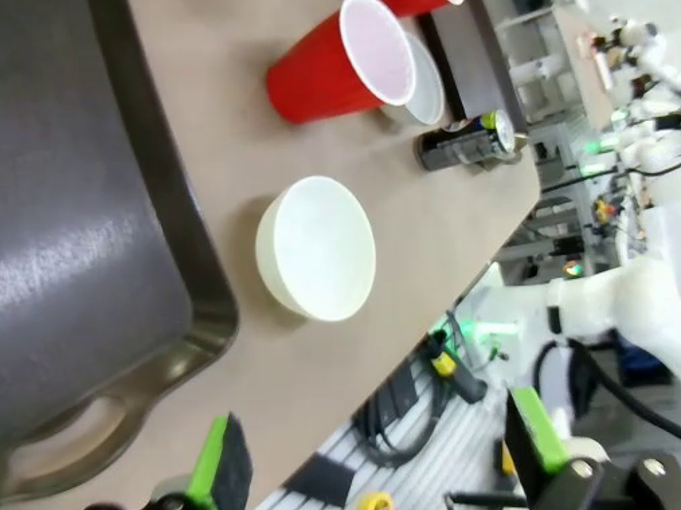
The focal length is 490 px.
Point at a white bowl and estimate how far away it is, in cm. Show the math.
Pixel: (317, 247)
Endpoints: (314, 176), (314, 320)
Apparent size = 320 - 176 = 144 px
Actual size ≈ 10.9 cm
Depth = focal length · actual size / apparent size = 490 · 10.9 / 144 = 37.1 cm
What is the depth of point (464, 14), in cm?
83.5
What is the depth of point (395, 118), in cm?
55.4
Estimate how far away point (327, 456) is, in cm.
56.7
